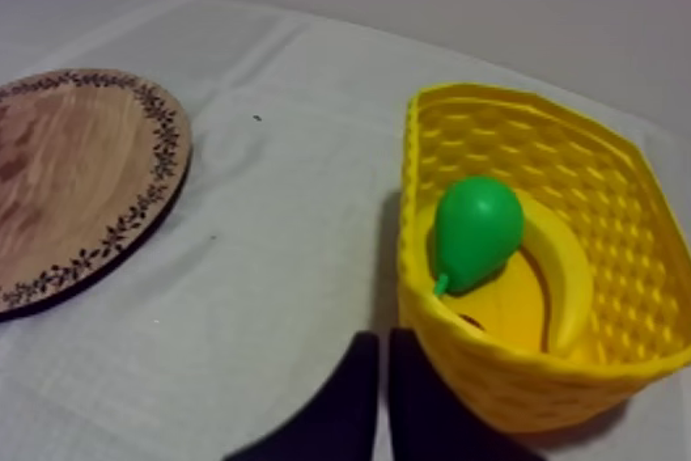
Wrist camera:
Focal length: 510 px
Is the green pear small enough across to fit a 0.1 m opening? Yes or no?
Yes.
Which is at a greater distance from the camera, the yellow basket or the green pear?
The green pear.
